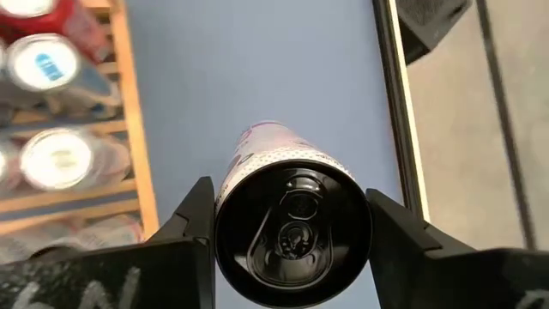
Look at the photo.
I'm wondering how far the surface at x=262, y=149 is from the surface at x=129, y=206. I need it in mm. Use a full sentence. Measured point to point, the surface at x=129, y=206 and the surface at x=262, y=149 are 343 millimeters apart.
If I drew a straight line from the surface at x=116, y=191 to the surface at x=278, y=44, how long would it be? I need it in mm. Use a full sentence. Taking depth into account, the surface at x=116, y=191 and the surface at x=278, y=44 are 329 millimeters apart.
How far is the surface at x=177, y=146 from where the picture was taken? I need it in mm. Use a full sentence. The camera sees the surface at x=177, y=146 at a depth of 409 millimeters.
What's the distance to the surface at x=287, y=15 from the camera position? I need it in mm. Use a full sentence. The image puts the surface at x=287, y=15 at a depth of 466 millimeters.
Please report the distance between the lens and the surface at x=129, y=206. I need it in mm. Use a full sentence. From the look of it, the surface at x=129, y=206 is 373 millimeters from the camera.
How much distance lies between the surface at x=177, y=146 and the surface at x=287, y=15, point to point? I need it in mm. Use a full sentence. A string stretched from the surface at x=177, y=146 to the surface at x=287, y=15 would measure 282 millimeters.
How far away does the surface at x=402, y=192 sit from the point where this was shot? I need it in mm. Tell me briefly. The depth of the surface at x=402, y=192 is 482 millimeters.
